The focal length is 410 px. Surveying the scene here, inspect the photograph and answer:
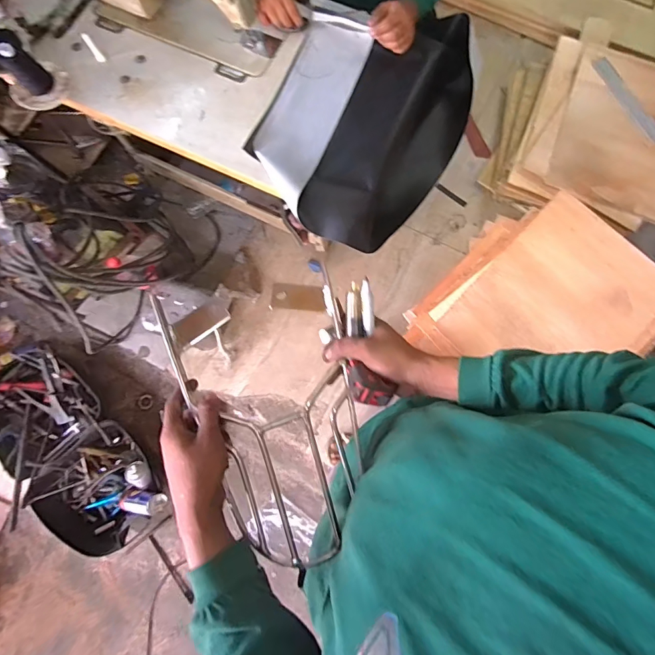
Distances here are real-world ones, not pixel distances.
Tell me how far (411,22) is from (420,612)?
1098 millimetres

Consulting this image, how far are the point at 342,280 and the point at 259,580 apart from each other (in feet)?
3.96

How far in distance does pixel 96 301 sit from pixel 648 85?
2.25 meters

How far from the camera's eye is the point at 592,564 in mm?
191

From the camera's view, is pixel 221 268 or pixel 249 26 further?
pixel 221 268

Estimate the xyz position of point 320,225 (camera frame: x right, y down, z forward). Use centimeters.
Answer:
(-1.1, -22.2, 86.8)

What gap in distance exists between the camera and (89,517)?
5.122ft

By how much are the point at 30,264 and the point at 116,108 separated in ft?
1.42

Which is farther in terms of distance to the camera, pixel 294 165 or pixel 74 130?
pixel 74 130

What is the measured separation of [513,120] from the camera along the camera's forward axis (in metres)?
1.58

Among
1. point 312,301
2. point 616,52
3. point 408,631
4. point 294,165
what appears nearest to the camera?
point 408,631

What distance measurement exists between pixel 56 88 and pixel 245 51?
43.1cm

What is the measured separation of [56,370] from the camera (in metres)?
1.60

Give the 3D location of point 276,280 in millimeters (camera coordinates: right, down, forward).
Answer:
(-191, -193, 1620)

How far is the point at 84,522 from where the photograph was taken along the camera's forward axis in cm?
156.1

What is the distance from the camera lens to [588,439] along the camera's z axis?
245 mm

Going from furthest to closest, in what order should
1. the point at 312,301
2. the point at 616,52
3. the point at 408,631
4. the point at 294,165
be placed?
the point at 616,52 > the point at 294,165 > the point at 312,301 > the point at 408,631

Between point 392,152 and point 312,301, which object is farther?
point 392,152

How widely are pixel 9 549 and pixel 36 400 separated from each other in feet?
1.74

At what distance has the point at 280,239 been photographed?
166.7 cm

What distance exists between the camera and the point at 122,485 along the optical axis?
61.40 inches

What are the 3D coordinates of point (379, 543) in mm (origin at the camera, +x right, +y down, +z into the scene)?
(41, 160, 327)

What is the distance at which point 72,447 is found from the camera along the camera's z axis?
1524 millimetres
